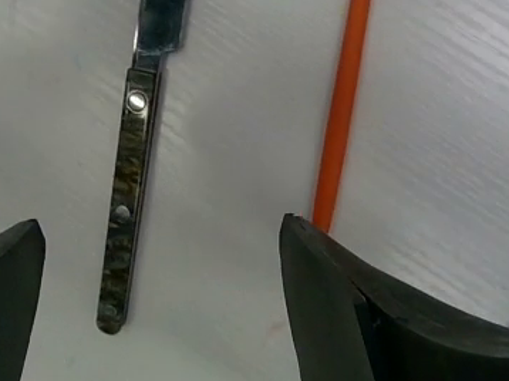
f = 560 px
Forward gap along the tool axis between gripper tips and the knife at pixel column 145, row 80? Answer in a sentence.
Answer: For the fingertips to be even with the knife at pixel column 145, row 80, the arm must advance 7.5 cm.
